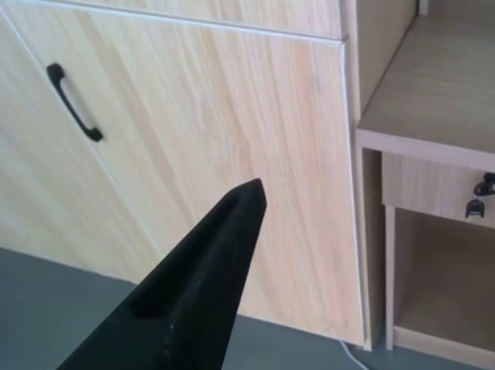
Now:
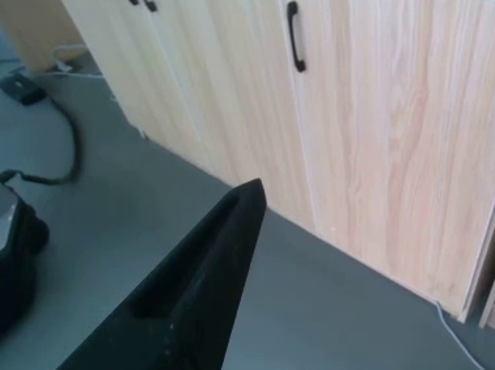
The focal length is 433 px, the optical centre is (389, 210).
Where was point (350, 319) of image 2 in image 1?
out of view
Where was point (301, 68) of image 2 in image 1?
[97, 137]
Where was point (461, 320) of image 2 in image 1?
[368, 349]
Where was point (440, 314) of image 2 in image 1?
[345, 348]
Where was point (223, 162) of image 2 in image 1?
[54, 246]
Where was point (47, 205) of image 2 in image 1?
out of view
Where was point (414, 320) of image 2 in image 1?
[319, 363]
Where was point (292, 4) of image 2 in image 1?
[54, 68]
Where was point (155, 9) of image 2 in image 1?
out of view
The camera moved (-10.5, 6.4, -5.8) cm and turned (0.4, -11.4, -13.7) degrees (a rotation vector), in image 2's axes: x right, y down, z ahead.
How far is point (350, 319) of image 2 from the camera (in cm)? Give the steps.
Same point in image 1: out of view, so can't triangulate
Depth by eye ≈ 108.9 cm
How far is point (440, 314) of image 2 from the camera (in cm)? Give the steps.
Same point in image 1: (345, 348)
Lens distortion: small
Corrected for the turn = (345, 348) rotated by (-0.4, 11.4, 13.7) degrees = (399, 346)
Shift in x = 399 − 440 = -41 px
Pixels from centre = 399 − 389 = 10 px
Depth = (focal length × move right − pixels from centre × move ahead) / shift = (433 × (-10.5) − 10 × (-5.8)) / (-41) = (-4546.5 − (-58)) / (-41) = -4488.5 / (-41) = 109.5 cm
